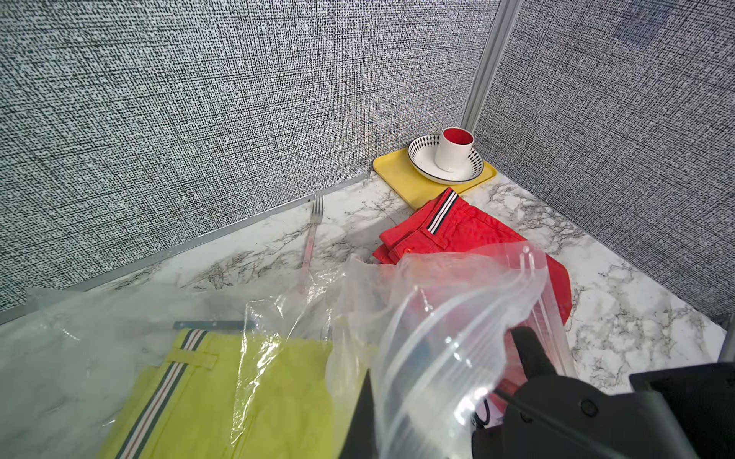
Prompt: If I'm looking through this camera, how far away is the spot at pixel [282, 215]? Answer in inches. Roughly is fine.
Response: 21 inches from the camera.

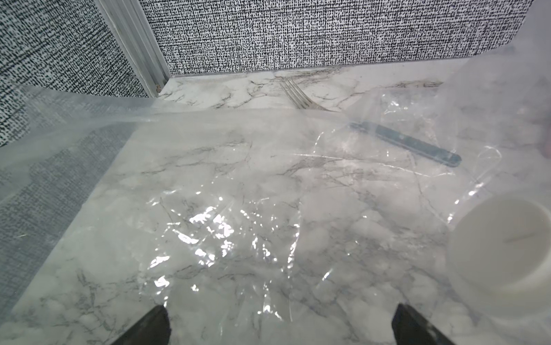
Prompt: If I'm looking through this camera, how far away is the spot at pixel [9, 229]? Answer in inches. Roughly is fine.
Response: 9 inches from the camera.

